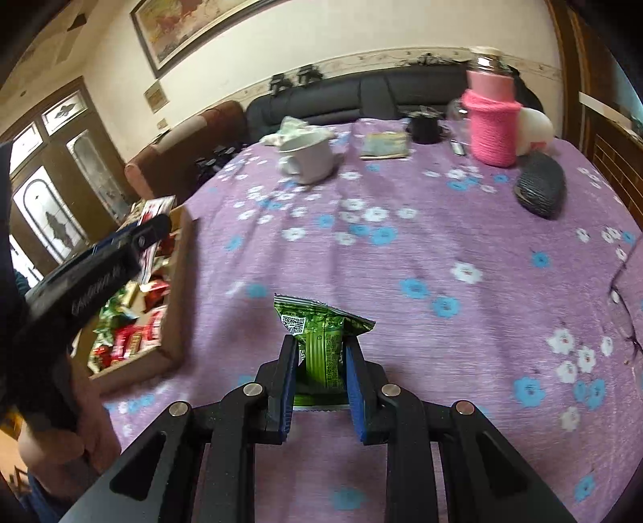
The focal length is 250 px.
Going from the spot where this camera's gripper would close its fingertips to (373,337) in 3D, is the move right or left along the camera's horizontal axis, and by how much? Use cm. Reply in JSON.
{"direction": "right", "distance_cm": 4.1}

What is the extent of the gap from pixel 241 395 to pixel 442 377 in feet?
0.432

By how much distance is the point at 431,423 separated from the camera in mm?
61

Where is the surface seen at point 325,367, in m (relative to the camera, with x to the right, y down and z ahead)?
(0.003, 0.040, 0.104)

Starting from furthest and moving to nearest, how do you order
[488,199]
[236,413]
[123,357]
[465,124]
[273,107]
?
[273,107]
[465,124]
[488,199]
[123,357]
[236,413]

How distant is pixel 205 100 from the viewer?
1554 millimetres

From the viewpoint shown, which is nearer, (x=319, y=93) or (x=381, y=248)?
(x=381, y=248)

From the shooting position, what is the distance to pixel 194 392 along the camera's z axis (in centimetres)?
18.3

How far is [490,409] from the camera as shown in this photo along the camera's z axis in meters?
0.112

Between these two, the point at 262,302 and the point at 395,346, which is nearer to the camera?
the point at 395,346

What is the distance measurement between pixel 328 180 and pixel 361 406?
34.6 cm

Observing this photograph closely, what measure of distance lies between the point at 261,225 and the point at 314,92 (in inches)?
52.24

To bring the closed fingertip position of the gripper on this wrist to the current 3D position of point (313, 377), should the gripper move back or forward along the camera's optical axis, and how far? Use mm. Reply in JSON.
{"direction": "back", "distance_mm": 25}

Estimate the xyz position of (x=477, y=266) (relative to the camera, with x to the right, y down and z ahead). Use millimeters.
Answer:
(140, -10, 184)

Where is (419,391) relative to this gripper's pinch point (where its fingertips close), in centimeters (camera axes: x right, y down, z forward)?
(6.6, 3.9, 1.1)

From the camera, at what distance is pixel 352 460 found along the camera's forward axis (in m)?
0.123

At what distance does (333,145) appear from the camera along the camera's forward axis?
17.72 inches

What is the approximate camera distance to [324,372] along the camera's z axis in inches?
4.09

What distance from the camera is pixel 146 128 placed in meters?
1.889

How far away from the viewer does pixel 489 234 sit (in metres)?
0.200

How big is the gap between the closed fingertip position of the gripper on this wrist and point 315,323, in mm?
21

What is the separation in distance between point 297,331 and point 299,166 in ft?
0.933

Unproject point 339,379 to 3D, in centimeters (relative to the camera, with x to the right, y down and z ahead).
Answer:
(1.0, 4.6, 10.4)

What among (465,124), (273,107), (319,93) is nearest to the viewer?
(465,124)

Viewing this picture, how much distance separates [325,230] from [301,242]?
0.097 feet

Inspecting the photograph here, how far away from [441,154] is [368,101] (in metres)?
1.070
